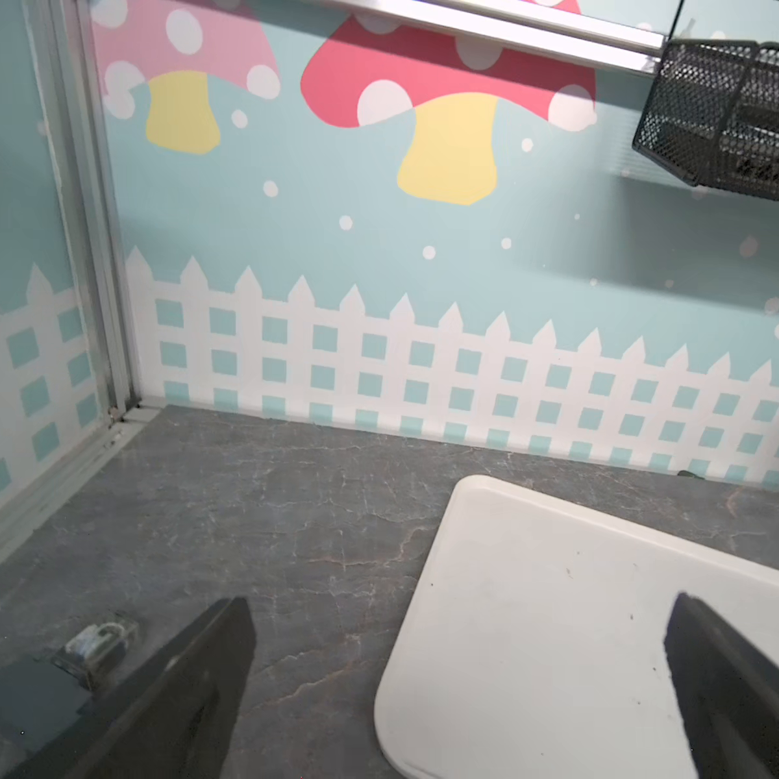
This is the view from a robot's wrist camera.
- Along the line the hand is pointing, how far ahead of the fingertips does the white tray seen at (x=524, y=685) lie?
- 12.0cm
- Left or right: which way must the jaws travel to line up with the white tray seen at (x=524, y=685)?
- Right
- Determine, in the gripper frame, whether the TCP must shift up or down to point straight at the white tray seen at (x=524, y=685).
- Down
